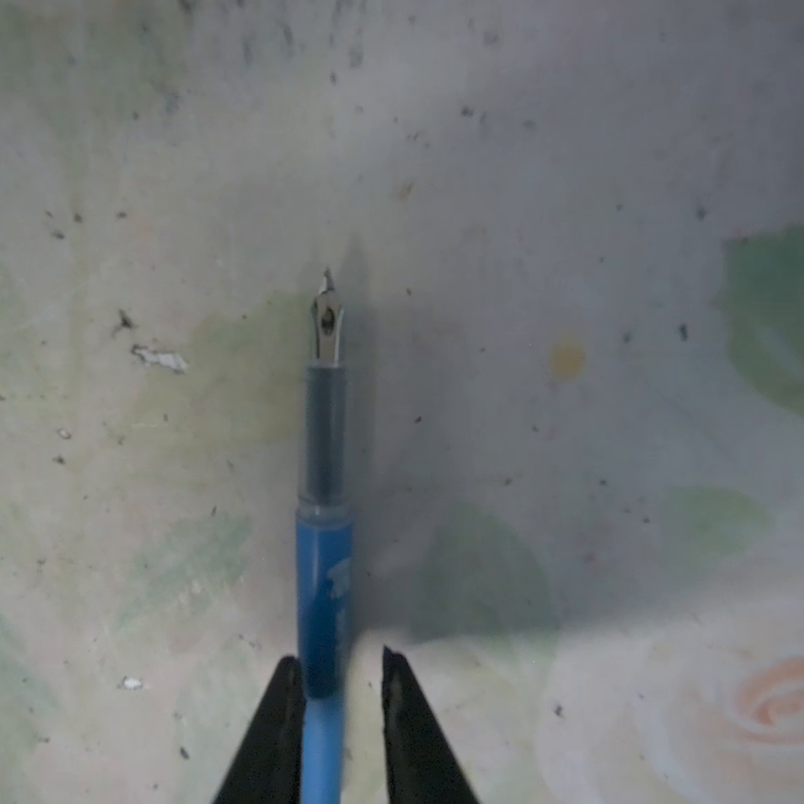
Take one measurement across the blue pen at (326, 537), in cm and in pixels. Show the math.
True span ≈ 1.2 cm
Edge pixels: (296, 537), (351, 537)
Span in pixels = 351 - 296 = 55 px
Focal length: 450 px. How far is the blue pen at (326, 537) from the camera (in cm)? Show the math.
Depth = focal length × true span / span in pixels = 450 × 1.2 / 55 = 9.8 cm
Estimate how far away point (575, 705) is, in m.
0.108
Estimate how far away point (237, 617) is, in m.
0.108
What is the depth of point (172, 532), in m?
0.104
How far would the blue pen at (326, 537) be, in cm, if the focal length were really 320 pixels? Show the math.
Depth = focal length × true span / span in pixels = 320 × 1.2 / 55 = 7.0 cm
